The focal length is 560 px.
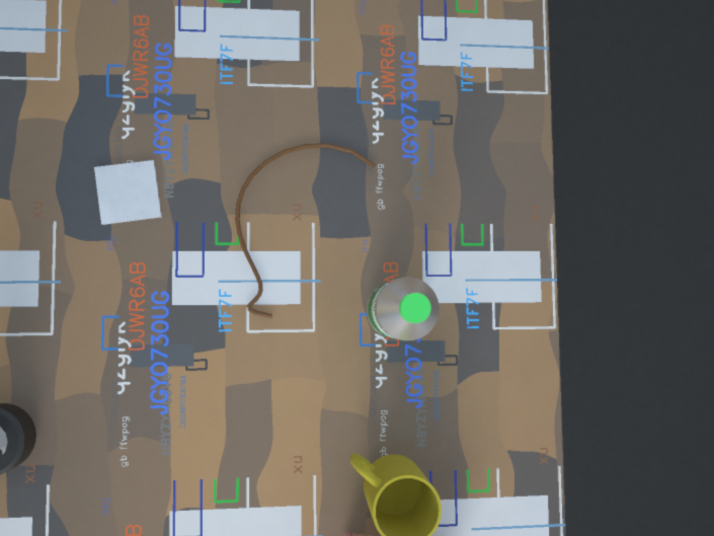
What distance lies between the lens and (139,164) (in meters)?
0.668

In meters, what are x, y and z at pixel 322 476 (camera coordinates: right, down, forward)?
(-0.041, 0.250, 0.659)

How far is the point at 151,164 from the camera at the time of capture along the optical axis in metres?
0.669

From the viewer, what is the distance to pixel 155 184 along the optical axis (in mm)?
668

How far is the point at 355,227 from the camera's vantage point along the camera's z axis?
0.690 m

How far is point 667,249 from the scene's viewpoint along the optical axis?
1694 mm

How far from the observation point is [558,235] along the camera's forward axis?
1.665 m

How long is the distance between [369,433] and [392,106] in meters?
0.407

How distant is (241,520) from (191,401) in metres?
0.151

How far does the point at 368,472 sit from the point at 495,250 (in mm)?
313

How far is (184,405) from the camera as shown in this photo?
652 millimetres

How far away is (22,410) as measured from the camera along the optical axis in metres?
0.627

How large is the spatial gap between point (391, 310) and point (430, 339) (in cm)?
13.5

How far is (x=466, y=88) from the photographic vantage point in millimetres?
720

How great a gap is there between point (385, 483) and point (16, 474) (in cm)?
42.1

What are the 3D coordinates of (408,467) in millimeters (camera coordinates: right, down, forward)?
(58, 222, 612)

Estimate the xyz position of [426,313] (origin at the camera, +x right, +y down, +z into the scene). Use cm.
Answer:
(6.9, 4.5, 55.0)
